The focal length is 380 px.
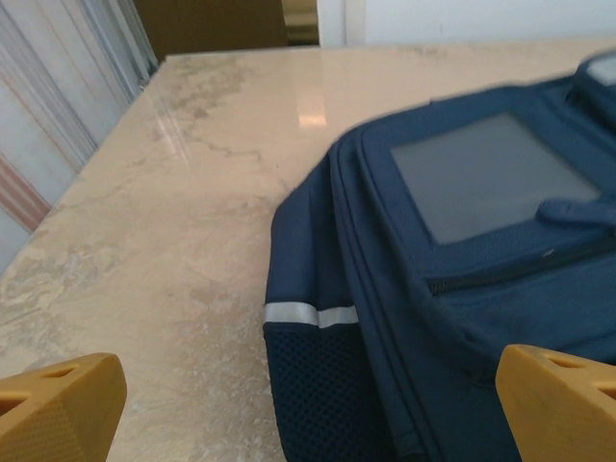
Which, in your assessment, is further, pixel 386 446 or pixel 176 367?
pixel 176 367

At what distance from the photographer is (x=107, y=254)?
27.6cm

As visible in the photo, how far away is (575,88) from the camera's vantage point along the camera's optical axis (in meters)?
0.221

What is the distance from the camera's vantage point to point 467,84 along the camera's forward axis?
36.5 centimetres

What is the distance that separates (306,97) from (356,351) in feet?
0.918

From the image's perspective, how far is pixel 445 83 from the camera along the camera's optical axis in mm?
371

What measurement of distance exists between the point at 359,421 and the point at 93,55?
44.8cm

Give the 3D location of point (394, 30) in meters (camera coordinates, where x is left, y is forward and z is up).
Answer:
(-0.122, 0.511, 0.274)

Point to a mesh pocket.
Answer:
(318, 398)

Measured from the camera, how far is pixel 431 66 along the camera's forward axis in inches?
15.51

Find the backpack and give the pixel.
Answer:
(462, 279)

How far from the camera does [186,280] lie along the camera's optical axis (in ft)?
0.828

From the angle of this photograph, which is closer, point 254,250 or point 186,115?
point 254,250

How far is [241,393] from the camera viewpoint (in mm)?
201

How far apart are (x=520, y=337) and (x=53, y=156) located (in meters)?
0.423

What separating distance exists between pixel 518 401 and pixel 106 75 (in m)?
0.489

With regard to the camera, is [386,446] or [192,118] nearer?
[386,446]

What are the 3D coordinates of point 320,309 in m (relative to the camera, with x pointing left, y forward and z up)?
(-0.008, 0.195, -0.040)

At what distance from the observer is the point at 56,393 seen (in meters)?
0.071
